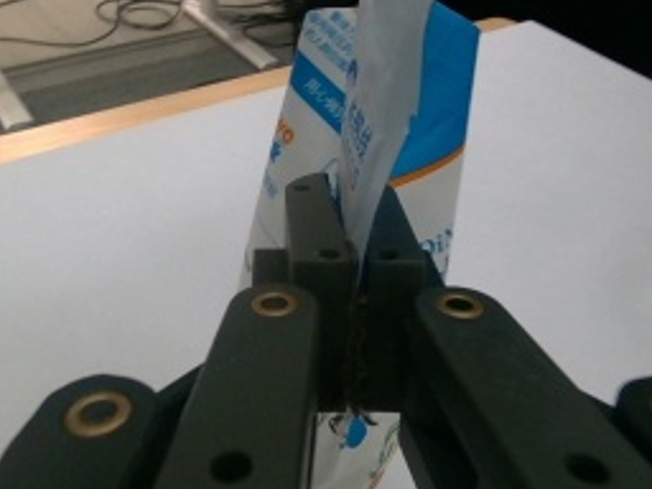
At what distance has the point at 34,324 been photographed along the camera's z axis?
0.228 metres

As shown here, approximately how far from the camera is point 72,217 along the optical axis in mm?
275

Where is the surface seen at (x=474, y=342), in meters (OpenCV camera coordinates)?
(0.018, 0.012, 0.069)

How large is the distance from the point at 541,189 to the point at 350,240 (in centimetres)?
31.3

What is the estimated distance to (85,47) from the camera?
66.76 inches

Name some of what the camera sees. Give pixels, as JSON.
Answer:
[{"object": "blue-and-white pouch", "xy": [421, 131]}]

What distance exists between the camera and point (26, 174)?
0.952ft

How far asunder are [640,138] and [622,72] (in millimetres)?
130

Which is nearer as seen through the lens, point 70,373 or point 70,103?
point 70,373

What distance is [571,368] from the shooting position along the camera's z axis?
0.271 metres

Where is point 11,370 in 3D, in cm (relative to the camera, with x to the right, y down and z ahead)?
(-12.4, 5.0, 21.2)

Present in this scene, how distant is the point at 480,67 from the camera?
0.496m

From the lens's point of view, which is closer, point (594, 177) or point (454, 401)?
point (454, 401)

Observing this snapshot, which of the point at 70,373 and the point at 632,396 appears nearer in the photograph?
the point at 632,396

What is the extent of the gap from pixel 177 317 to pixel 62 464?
0.650ft

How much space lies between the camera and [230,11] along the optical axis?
6.687 feet

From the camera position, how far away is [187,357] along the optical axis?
23.2 cm
